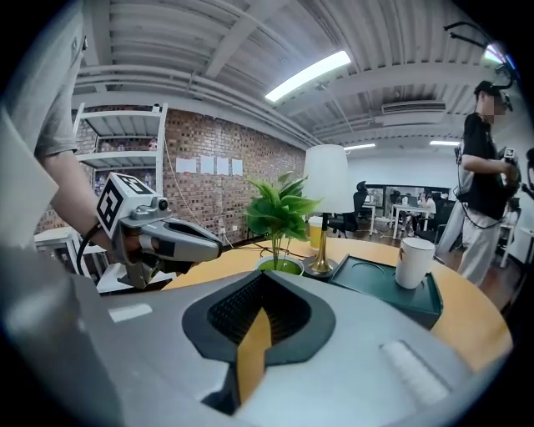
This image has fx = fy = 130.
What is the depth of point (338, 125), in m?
2.637
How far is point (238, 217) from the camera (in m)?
2.397
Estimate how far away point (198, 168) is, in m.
1.823
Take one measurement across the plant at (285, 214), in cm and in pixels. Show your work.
Actual size ≈ 11.7 cm
Edges: (262, 181), (303, 240)
Size in pixels = √((303 - 262)² + (240 - 181)²) = 72 px
